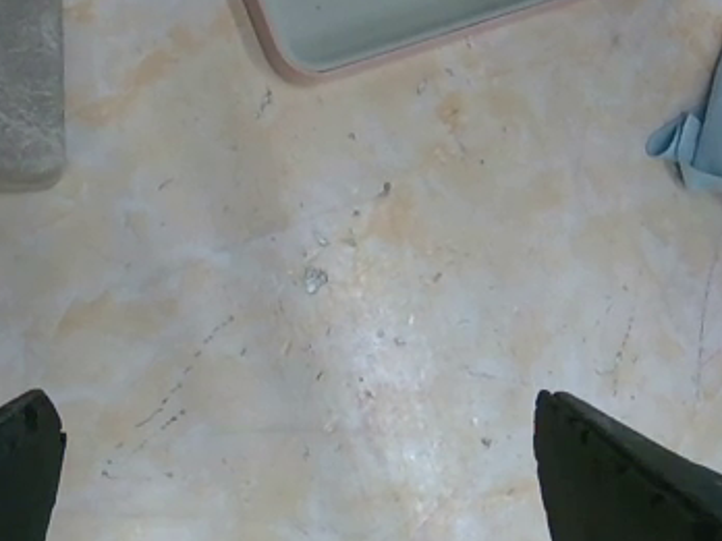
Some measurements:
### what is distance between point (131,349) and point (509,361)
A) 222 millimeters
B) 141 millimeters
B) 141 millimeters

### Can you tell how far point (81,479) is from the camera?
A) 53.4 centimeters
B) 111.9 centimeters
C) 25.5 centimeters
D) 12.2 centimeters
C) 25.5 centimeters

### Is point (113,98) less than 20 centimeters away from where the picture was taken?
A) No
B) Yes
A) No

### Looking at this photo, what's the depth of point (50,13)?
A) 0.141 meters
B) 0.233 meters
B) 0.233 meters

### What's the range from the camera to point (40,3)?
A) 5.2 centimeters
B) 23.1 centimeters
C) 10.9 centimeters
B) 23.1 centimeters

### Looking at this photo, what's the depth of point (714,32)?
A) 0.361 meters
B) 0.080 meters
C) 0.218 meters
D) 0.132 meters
A) 0.361 meters

